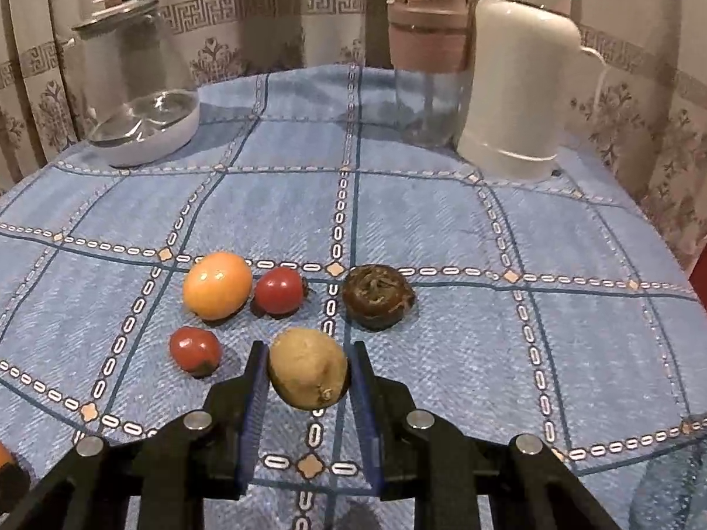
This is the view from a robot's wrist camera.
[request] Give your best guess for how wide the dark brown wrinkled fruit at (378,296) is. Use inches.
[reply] 1.6 in
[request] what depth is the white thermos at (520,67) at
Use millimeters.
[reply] 252 mm
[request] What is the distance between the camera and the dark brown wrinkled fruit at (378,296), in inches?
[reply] 7.7 in
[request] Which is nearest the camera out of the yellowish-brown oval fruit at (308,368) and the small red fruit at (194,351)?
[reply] The yellowish-brown oval fruit
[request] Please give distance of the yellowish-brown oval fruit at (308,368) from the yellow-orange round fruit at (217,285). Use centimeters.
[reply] 10.9 cm
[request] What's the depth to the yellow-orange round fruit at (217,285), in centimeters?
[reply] 20.0 cm
